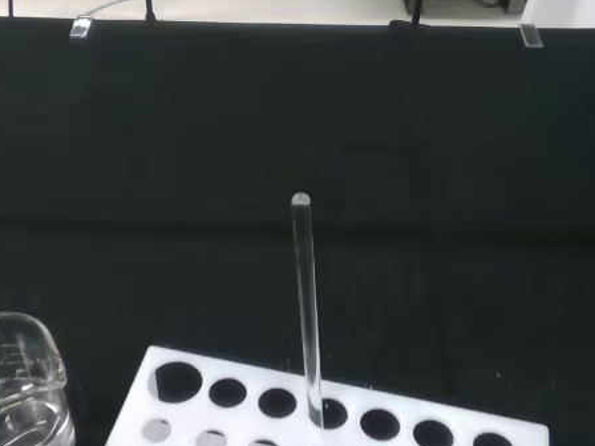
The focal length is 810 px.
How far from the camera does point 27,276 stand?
622mm

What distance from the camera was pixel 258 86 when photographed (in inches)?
32.50

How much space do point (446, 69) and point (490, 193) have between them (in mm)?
198

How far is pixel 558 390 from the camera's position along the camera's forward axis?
0.564 metres

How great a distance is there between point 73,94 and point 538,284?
1.555ft

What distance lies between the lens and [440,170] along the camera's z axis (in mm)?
736

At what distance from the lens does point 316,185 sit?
716 mm

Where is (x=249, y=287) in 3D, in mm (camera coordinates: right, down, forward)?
(-37, 50, 623)

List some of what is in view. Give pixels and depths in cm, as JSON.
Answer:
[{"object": "rod", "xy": [306, 308], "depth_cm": 37.0}]

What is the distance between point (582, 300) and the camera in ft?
2.059

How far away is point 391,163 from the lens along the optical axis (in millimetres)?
741

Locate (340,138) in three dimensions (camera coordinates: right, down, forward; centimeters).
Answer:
(4.1, -7.9, 76.7)

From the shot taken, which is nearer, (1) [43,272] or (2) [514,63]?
(1) [43,272]

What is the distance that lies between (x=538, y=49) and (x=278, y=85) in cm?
29.0

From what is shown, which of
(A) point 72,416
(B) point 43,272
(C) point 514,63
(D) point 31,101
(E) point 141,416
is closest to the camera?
(E) point 141,416

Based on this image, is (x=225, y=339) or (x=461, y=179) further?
(x=461, y=179)

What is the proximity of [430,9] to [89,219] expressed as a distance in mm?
1922

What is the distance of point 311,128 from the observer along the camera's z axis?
77.8cm
